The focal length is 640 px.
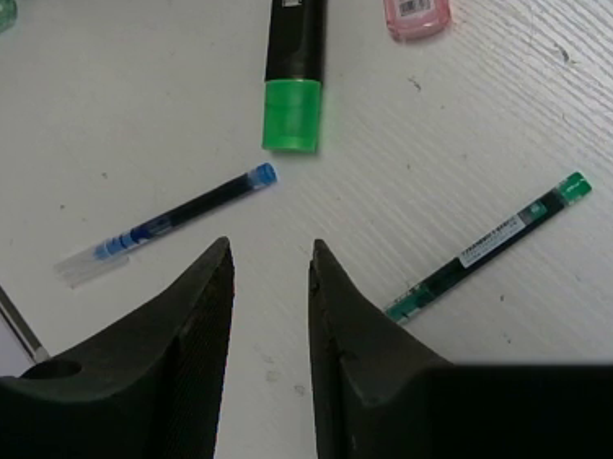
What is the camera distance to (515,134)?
0.264 m

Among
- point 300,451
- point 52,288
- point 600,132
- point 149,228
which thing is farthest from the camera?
point 52,288

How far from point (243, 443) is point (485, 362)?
0.125 m

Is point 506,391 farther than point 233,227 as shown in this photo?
No

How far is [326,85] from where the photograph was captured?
0.973ft

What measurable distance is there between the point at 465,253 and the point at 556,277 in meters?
0.037

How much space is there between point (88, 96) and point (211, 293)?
26.9 cm

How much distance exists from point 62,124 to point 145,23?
0.078 m

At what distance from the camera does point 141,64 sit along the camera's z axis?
0.338m

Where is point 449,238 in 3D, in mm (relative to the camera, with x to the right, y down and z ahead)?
(61, 4, 276)

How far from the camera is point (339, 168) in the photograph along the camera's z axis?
11.62 inches

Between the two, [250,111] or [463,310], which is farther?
[250,111]

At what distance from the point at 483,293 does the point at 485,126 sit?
7.1 cm

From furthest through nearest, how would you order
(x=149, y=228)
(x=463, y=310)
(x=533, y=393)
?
1. (x=149, y=228)
2. (x=463, y=310)
3. (x=533, y=393)

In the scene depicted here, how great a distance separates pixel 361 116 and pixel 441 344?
0.107 m

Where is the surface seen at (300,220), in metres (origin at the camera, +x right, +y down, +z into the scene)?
(-0.003, -0.005, 0.304)

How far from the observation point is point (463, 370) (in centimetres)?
3.5

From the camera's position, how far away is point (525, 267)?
0.264m

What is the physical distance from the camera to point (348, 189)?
0.294 metres

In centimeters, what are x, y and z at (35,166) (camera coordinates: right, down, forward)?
(-15.9, -3.7, 37.0)

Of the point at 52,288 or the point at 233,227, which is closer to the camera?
the point at 233,227

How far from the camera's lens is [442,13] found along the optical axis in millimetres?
265

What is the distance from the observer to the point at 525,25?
0.856ft
